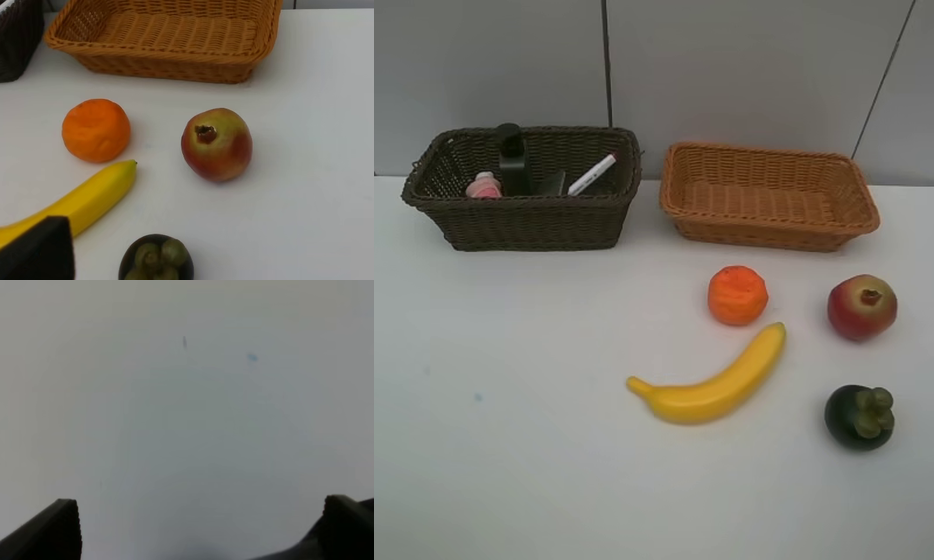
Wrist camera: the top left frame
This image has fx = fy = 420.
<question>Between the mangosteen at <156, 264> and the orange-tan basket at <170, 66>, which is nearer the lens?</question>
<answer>mangosteen</answer>
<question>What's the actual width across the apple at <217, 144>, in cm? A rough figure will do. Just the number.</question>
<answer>7</answer>
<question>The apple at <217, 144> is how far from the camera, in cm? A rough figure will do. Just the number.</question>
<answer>40</answer>
